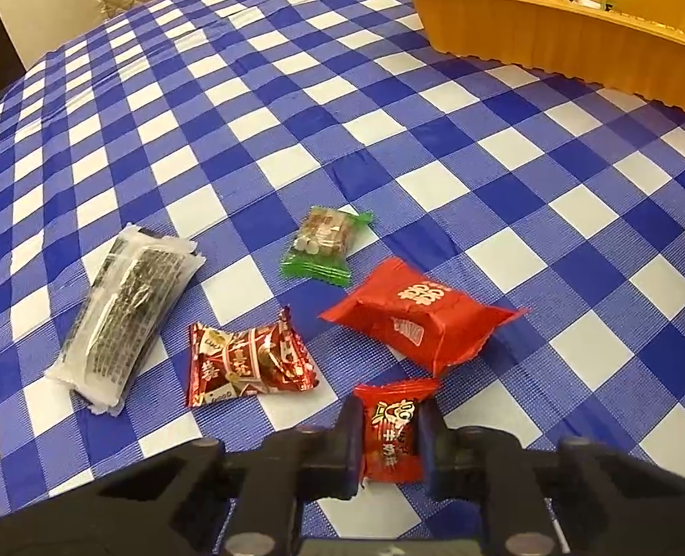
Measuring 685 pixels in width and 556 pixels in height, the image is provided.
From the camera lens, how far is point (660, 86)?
0.250 metres

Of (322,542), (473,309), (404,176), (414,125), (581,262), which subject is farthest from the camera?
(414,125)

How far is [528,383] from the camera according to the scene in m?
0.172

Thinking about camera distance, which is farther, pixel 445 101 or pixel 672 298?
pixel 445 101

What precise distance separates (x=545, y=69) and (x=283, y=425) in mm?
280

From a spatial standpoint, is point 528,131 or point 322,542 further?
point 528,131

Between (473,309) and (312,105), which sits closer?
(473,309)

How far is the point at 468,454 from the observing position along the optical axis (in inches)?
3.68

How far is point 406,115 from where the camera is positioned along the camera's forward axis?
0.272 metres

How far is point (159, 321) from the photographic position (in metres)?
0.205

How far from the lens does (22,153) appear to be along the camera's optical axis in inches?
12.85

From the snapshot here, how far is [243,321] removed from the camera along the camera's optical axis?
0.676 ft

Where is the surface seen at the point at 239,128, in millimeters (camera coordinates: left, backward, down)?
(66, -286, -93)

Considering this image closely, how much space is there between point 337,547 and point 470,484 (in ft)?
0.135

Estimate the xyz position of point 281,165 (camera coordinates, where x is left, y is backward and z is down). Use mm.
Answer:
(34, -259, -62)

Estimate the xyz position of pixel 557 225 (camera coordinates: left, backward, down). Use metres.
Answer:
(-0.103, -0.215, -0.026)

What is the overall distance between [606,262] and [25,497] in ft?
0.963

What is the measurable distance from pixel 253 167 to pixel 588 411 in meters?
0.208

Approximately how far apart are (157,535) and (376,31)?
37.1 centimetres

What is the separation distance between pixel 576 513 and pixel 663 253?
0.179 m

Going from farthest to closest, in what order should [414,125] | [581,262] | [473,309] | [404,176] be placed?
[414,125] → [404,176] → [581,262] → [473,309]

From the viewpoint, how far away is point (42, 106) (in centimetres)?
37.1

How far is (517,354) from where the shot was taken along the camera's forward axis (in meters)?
0.180
